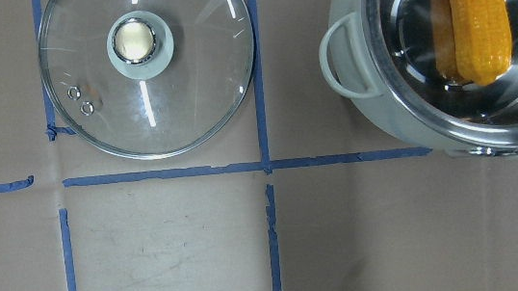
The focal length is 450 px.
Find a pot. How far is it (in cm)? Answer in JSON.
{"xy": [355, 76], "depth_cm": 38.4}
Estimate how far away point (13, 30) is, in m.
0.503
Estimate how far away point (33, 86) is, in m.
0.508
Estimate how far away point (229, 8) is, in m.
0.488
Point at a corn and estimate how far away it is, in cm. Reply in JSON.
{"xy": [479, 8], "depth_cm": 39.3}
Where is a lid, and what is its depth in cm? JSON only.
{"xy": [190, 94], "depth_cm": 49.9}
